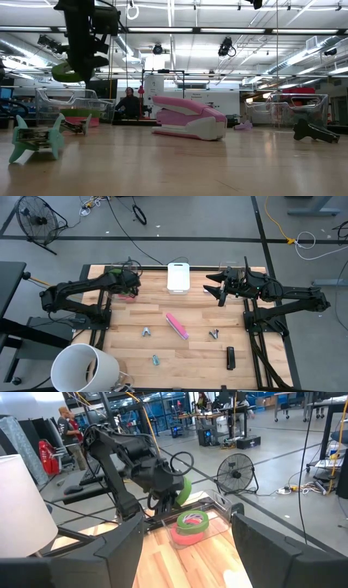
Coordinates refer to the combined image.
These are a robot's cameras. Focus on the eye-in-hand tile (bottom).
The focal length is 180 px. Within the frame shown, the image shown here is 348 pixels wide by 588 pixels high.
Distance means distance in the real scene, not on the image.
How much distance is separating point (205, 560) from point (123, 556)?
1.746 feet

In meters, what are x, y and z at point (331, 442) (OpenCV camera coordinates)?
(2.439, -0.741, 2.679)

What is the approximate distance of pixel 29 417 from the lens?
461.0cm

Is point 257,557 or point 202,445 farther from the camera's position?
point 202,445

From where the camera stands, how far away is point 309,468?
2.689 metres

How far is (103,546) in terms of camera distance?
0.213ft

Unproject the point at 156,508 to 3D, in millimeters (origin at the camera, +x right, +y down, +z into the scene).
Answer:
(-45, 51, 518)

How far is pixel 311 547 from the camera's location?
0.212 ft

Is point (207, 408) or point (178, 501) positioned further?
point (207, 408)

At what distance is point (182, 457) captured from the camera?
4.658 metres

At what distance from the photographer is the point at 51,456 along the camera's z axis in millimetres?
4462

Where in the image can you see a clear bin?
(220, 520)

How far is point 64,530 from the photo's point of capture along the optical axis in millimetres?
627

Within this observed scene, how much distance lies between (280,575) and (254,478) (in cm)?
292.4

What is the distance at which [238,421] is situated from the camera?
4.832 m

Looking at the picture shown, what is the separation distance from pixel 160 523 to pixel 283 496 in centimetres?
210.8

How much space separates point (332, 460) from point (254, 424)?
13.291ft

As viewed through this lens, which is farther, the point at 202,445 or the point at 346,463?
the point at 202,445
